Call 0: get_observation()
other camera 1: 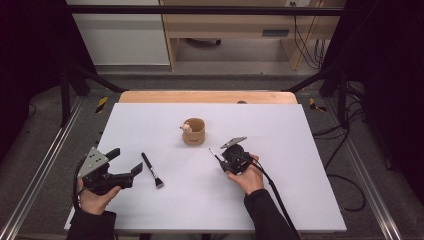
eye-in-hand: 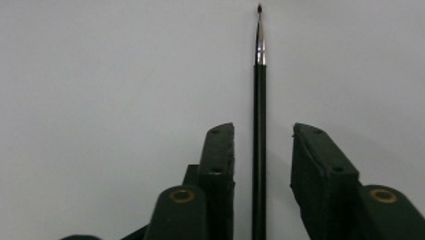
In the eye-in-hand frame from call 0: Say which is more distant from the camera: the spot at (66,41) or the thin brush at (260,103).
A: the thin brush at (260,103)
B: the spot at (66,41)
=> B
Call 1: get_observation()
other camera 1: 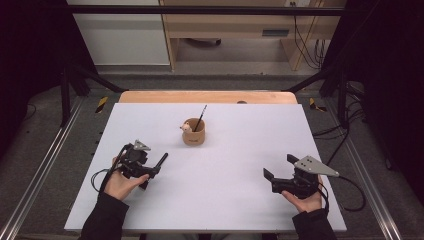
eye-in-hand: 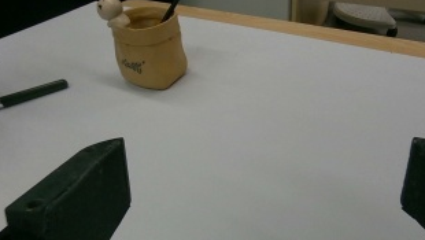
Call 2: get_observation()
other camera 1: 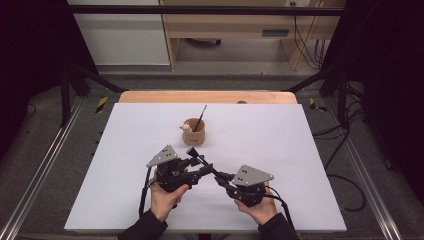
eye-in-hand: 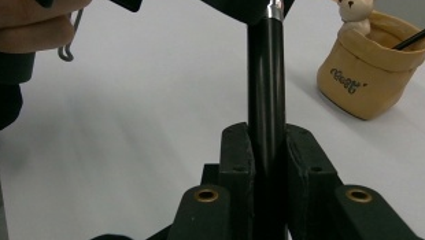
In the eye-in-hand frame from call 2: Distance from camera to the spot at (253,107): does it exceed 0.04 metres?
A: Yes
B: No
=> A
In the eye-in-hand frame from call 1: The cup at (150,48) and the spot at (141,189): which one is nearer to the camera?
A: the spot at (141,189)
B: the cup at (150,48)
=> A
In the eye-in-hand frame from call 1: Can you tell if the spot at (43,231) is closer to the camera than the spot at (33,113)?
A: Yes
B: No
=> A
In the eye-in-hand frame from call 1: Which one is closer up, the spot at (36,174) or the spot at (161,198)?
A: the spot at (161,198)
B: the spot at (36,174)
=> A
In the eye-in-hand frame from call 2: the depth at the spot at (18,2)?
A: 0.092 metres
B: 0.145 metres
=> B
